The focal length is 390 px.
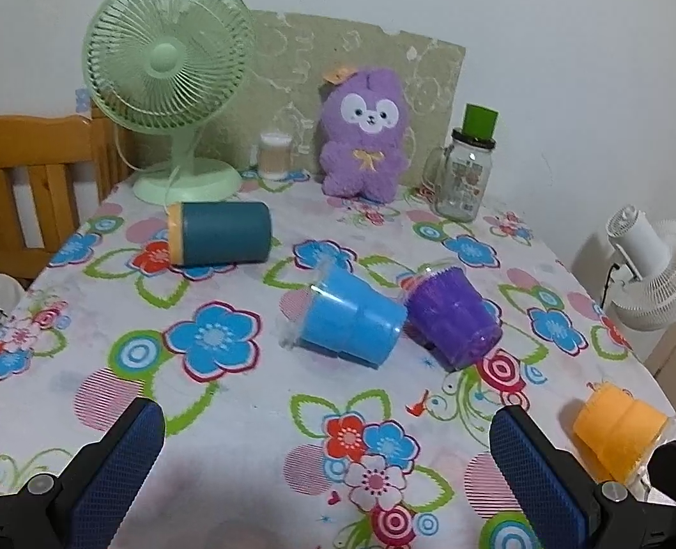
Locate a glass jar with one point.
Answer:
[468,169]

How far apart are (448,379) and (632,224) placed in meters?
0.636

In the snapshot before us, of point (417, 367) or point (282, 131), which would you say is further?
point (282, 131)

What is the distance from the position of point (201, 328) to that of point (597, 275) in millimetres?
1010

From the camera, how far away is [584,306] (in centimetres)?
46.3

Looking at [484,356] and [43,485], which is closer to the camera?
[43,485]

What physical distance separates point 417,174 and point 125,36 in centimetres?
55.1

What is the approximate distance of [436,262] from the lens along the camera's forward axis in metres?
0.485

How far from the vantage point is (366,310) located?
0.298 metres

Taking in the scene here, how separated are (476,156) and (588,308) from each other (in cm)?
27.9

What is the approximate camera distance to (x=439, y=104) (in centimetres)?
65.1

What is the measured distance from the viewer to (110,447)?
0.076m

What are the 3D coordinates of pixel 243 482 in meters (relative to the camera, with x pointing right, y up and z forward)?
(-0.059, -0.131, 0.218)

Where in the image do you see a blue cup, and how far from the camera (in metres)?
[350,319], 0.294 metres

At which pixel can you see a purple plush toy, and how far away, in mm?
(366, 134), 575 mm

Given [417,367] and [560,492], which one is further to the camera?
[417,367]

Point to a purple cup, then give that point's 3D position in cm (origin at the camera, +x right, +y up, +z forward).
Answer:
(452, 316), at (9.5, -3.4, 31.6)

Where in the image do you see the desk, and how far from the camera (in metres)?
(257,450), 0.240 metres

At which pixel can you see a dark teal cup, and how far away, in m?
(222,233), 0.388 m

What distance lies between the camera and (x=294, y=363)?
31.4cm

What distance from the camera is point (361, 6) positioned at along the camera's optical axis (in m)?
0.541

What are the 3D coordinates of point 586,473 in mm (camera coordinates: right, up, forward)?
(59, -46, 70)

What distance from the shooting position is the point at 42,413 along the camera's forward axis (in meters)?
0.217
